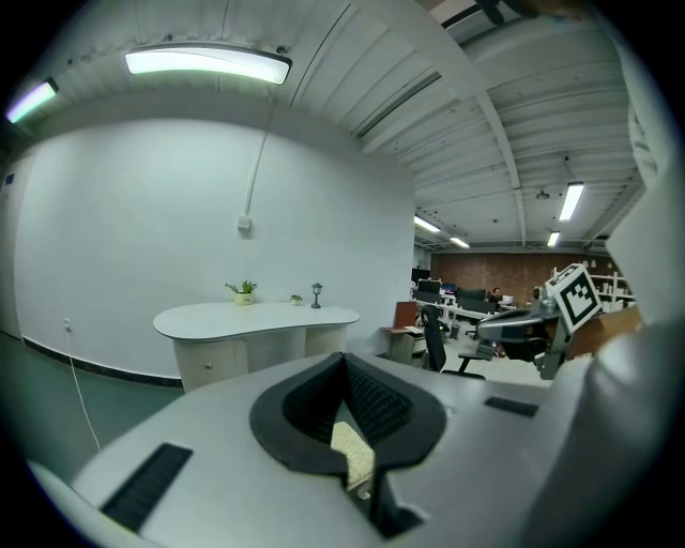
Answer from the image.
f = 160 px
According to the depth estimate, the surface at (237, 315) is 0.87 metres from the camera.
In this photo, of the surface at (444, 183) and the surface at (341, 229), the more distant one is the surface at (444, 183).
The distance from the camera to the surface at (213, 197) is 0.99 metres.
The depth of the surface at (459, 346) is 2.79 metres.
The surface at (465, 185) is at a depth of 2.37 metres.
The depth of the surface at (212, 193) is 0.98 metres.
